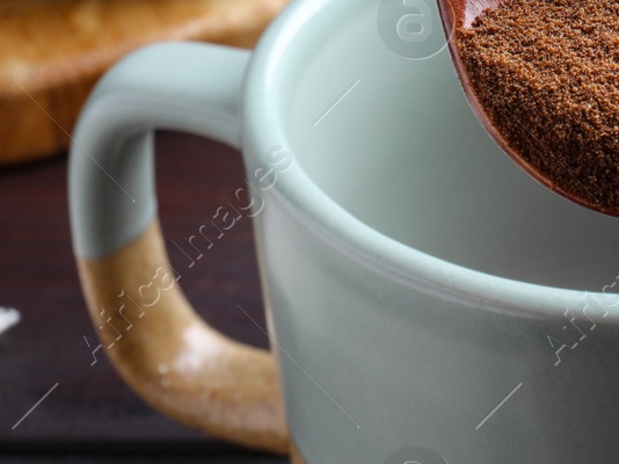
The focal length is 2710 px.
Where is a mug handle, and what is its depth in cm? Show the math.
Position in the image: (140, 255)
Edge pixels: (133, 55), (199, 429)
Apparent span = √((199 - 133)² + (429 - 55)²) = 380 px
True span ≈ 4.7 cm
Depth = focal length × true span / apparent span = 2710 × 4.7 / 380 = 33.5 cm
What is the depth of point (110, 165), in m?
0.325
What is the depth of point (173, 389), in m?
0.345
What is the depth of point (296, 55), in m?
0.307
